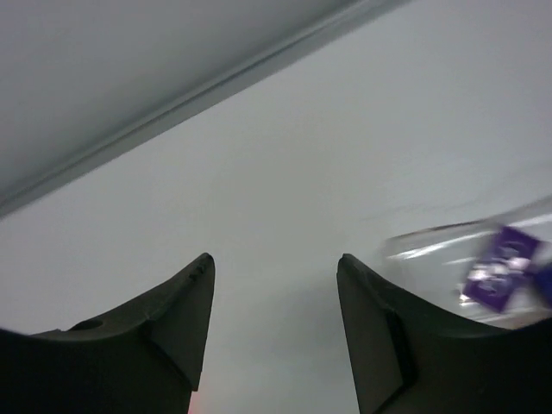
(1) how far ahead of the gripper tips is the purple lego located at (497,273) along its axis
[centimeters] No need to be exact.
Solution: The purple lego located at (497,273) is 5 centimeters ahead.
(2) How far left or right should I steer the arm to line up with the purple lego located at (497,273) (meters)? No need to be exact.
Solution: Roughly 0.16 meters to the right for the purple lego located at (497,273).
